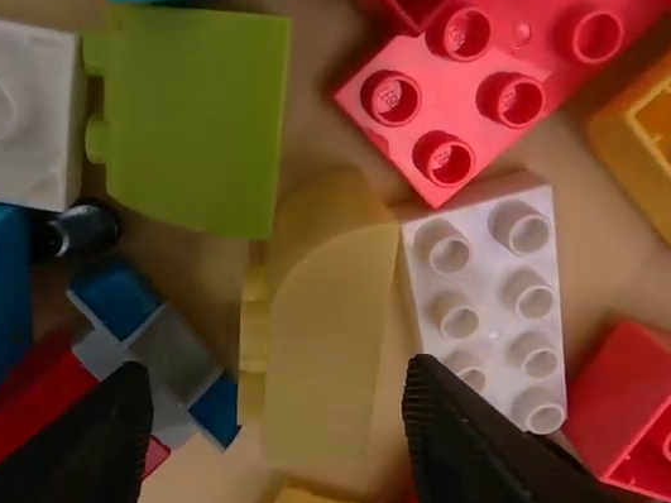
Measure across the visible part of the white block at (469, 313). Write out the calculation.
Actual span ≈ 3.0 cm
Endpoints: (417, 318), (558, 307)
Span in pixels = √((558 - 417)² + (318 - 307)²) = 141 px
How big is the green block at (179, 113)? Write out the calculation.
Actual span ≈ 3.2 cm
Endpoints: (170, 222), (188, 9)
Span in pixels = √((188 - 170)² + (222 - 9)²) = 214 px
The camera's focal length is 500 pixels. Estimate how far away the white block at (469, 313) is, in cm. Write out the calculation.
Distance from the camera = focal length · actual span / span in pixels = 500 · 3.0 / 141 = 10.6 cm
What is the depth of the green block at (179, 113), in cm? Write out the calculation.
Distance from the camera = focal length · actual span / span in pixels = 500 · 3.2 / 214 = 7.5 cm
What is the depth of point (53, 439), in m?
0.064
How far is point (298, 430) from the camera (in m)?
0.089
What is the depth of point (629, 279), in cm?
11.8
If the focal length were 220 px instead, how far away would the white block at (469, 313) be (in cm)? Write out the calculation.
Distance from the camera = focal length · actual span / span in pixels = 220 · 3.0 / 141 = 4.7 cm
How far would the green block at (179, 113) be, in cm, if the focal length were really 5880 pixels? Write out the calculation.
Distance from the camera = focal length · actual span / span in pixels = 5880 · 3.2 / 214 = 87.9 cm
